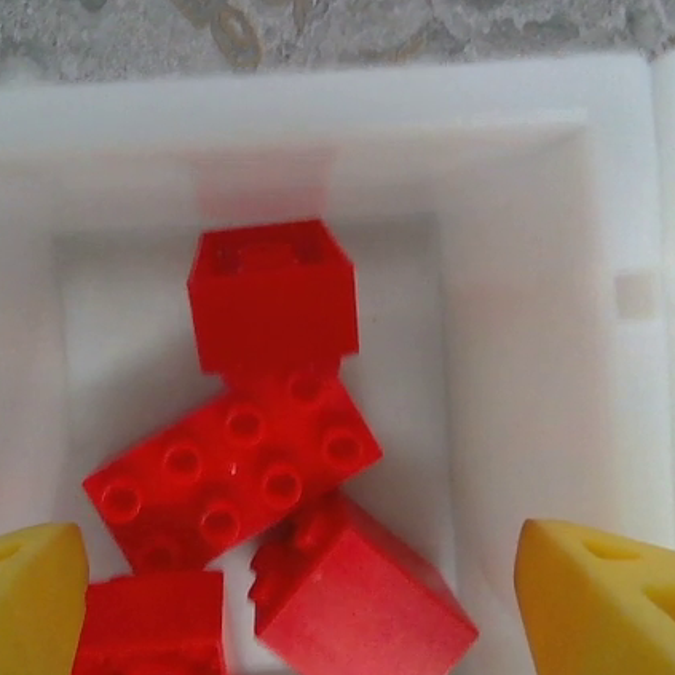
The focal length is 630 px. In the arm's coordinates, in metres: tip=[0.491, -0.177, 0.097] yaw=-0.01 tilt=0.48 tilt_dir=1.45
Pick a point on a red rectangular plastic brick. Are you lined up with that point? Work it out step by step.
Red rectangular plastic brick: at (273, 442)
Going straight down, the gripper lands at: (286, 485)
Gap right in the image ≈ -0.003 m
Gap up in the image ≈ 0.009 m
Image right, in the arm's axes = (cos(yaw), sin(yaw)) = (cos(-0.01), sin(-0.01)) = (1.000, -0.010)
Image up, in the arm's axes = (-sin(yaw), cos(yaw)) = (0.010, 1.000)
Move = gap right × image right + gap up × image up = -0.003 × (1.000, -0.010) + 0.009 × (0.010, 1.000) = (-0.003, 0.009) m
New position = tip + move = (0.491, -0.177) + (-0.003, 0.009) = (0.488, -0.168) m
Length of the move = √((-0.003)² + 0.009²) = 0.009 m
Lined up (within 0.02 m)? 0.009 < 0.02, so yes
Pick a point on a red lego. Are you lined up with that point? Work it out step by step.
Red lego: at (355, 610)
Going straight down, the gripper lands at: (286, 485)
Gap right in the image ≈ 0.014 m
Gap up in the image ≈ -0.025 m
Image right, in the arm's axes = (cos(yaw), sin(yaw)) = (cos(-0.01), sin(-0.01)) = (1.000, -0.010)
Image up, in the arm's axes = (-sin(yaw), cos(yaw)) = (0.010, 1.000)
Move = gap right × image right + gap up × image up = 0.014 × (1.000, -0.010) + (-0.025) × (0.010, 1.000) = (0.014, -0.025) m
New position = tip + move = (0.491, -0.177) + (0.014, -0.025) = (0.505, -0.202) m
Length of the move = √(0.014² + (-0.025)²) = 0.029 m
Lined up (within 0.02 m)? 0.029 ≥ 0.02, so no
